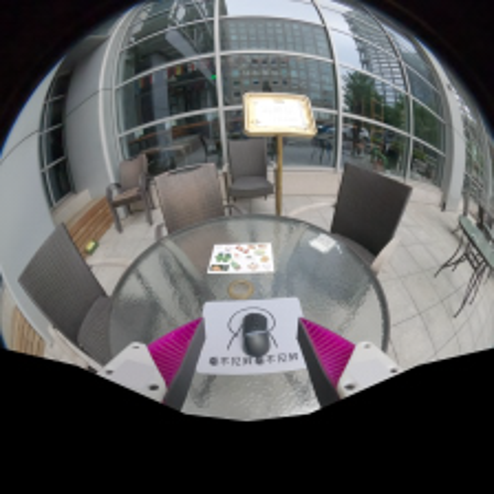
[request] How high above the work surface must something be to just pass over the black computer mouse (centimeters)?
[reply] 4.8 centimetres
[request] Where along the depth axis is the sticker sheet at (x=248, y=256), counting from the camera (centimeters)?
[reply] 67.7 centimetres
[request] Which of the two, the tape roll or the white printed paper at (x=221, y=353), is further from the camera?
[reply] the tape roll
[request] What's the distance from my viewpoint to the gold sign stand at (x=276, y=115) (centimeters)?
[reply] 94.5 centimetres
